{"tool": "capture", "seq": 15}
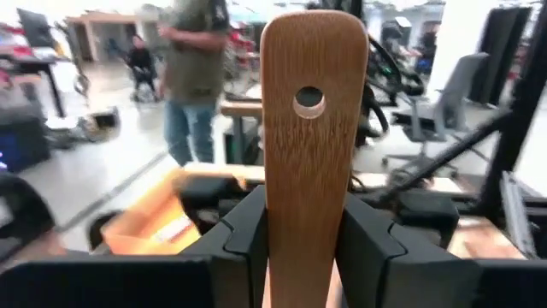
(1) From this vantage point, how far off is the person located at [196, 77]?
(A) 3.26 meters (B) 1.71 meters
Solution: B
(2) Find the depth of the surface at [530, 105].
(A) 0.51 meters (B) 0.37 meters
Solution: A
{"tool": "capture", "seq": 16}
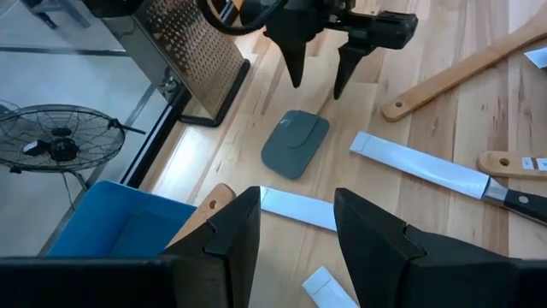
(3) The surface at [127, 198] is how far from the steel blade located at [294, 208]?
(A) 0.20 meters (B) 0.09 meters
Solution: A
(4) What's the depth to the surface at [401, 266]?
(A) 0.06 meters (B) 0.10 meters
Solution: A
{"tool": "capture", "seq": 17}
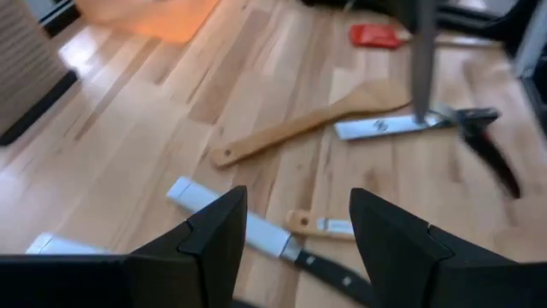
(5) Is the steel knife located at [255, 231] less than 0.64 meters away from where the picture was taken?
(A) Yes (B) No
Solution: A
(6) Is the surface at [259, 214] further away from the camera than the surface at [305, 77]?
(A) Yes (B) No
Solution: B
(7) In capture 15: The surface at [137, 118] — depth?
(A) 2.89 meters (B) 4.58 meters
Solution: B
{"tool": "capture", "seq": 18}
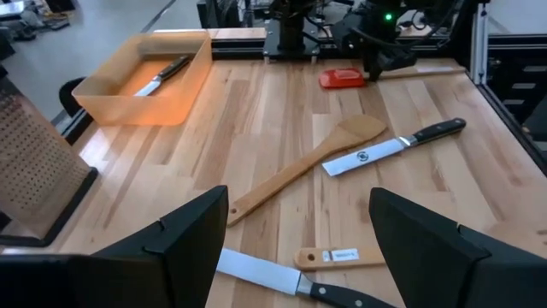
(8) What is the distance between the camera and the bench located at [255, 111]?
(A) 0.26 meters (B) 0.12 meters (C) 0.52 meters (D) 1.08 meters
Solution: C
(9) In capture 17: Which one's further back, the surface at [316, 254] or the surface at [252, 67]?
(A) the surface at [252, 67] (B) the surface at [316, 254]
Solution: A
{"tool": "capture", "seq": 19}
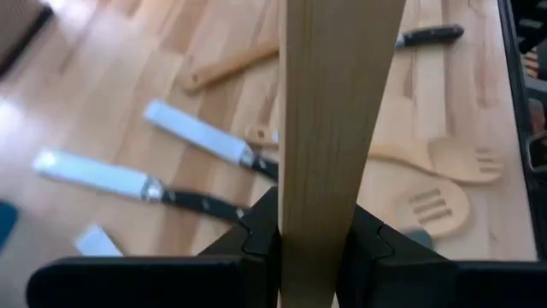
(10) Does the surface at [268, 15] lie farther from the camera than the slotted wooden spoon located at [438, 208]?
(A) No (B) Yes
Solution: B
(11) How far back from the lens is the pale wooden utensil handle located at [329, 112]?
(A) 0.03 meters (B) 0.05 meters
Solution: B
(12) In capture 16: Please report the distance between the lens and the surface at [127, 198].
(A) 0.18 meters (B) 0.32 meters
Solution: B
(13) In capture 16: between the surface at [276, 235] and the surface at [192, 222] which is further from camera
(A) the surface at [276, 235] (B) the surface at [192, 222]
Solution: A
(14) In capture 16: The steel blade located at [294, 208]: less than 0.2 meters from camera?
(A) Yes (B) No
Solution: B
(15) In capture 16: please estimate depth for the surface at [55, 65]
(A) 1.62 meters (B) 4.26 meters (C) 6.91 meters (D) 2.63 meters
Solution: D
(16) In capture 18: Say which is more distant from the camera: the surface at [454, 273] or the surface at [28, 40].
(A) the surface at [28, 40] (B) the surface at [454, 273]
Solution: A
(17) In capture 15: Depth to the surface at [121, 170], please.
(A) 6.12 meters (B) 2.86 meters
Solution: B
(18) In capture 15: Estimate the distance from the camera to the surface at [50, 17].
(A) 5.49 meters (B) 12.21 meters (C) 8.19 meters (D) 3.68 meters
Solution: D
